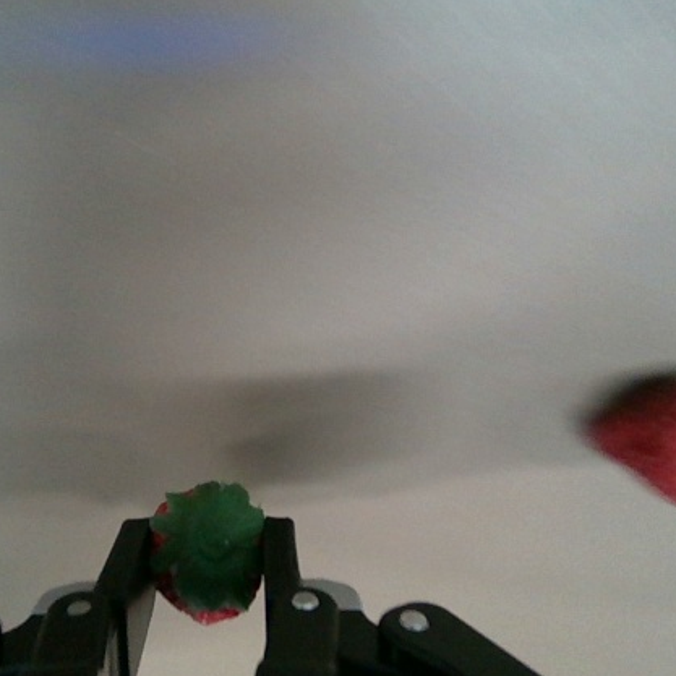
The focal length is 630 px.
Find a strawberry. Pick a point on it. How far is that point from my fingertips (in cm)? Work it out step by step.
Where the fingertips would meet: pixel (207, 551), depth ≈ 16.4 cm
Strawberry: pixel (206, 527), depth ≈ 14.7 cm
Ahead = object depth − fingertip depth = 14.7 − 16.4 = -1.7 cm
Right of the fingertips ≈ 0.1 cm
Down from the fingertips ≈ -1.2 cm
Straight-line distance = √(ahead² + right² + down²) = √((-1.7)² + 0.1² + (-1.2)²) = 2.1 cm
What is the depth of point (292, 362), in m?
0.17
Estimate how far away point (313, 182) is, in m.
0.14
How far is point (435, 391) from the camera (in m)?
0.17
